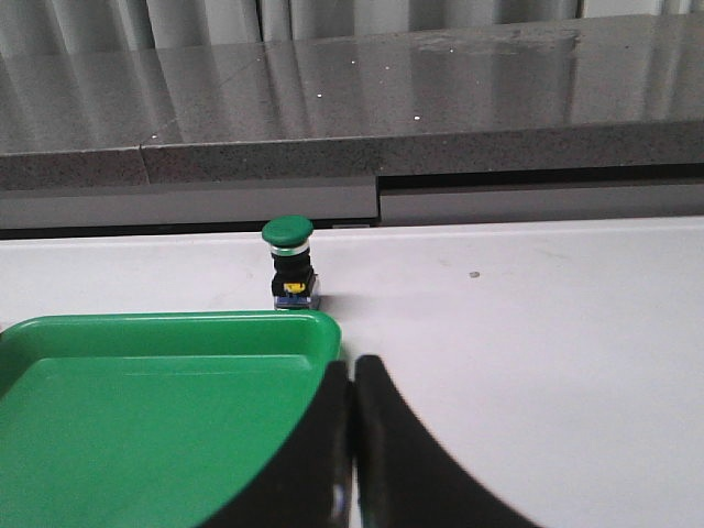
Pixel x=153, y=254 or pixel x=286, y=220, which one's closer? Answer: pixel x=286, y=220
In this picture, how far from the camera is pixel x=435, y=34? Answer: 96.9 centimetres
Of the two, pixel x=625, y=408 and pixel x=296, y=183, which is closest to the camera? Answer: pixel x=625, y=408
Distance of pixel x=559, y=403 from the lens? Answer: 33.4 centimetres
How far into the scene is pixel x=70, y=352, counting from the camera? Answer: 41.1 centimetres
